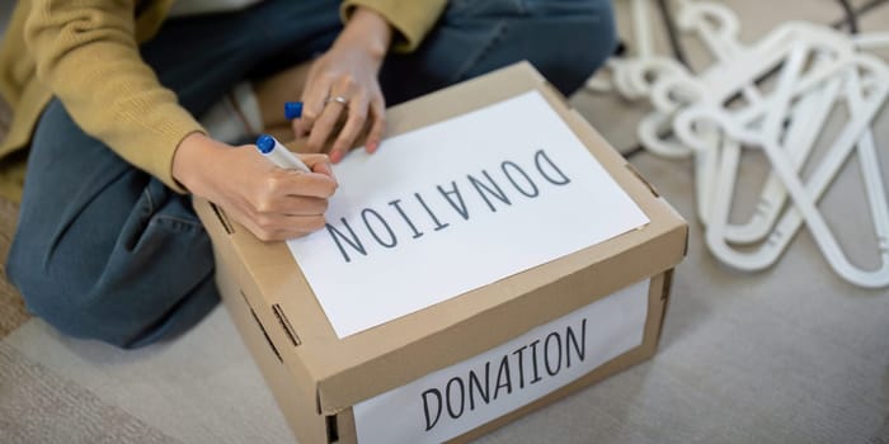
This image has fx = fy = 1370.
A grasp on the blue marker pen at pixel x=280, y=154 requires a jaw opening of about 1.8 cm.
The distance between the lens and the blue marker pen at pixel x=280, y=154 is 118.7 cm.
